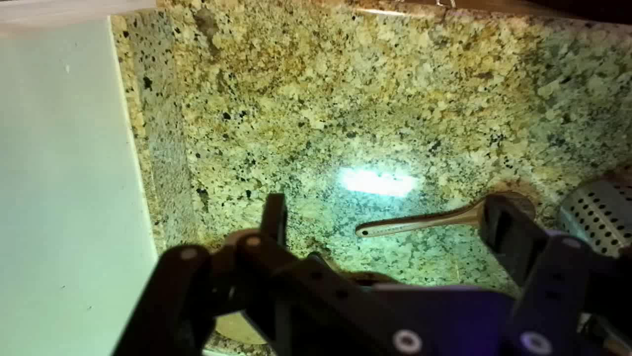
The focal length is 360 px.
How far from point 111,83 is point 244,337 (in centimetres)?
51.6

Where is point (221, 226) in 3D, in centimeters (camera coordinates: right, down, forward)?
(-18.6, 9.2, 69.9)

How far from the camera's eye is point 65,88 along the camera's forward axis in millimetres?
384

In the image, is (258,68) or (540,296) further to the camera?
(258,68)

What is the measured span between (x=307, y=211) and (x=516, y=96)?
0.367 metres

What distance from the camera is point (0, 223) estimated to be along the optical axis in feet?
1.104

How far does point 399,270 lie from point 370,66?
0.376 m

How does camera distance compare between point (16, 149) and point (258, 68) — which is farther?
point (258, 68)

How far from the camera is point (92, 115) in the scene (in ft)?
1.399

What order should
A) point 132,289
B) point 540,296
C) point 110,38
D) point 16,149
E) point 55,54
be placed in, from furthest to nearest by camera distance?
point 132,289
point 110,38
point 55,54
point 16,149
point 540,296

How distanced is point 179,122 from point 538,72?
52.4cm

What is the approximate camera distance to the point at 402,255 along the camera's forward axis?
0.653m

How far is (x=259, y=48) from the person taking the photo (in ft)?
1.688

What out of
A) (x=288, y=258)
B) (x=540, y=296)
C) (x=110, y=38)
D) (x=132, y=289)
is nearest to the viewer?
(x=540, y=296)

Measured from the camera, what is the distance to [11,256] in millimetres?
352

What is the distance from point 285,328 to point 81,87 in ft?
1.393

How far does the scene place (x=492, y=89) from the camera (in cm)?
48.6

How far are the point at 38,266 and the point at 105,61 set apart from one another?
243 mm

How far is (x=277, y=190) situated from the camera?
633 millimetres

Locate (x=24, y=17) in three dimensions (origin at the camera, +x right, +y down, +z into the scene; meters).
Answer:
(-0.277, -0.153, 0.342)

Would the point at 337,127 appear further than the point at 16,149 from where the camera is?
Yes

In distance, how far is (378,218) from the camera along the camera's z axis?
0.624 m

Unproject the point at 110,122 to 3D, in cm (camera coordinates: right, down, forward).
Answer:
(-26.3, -7.1, 45.8)
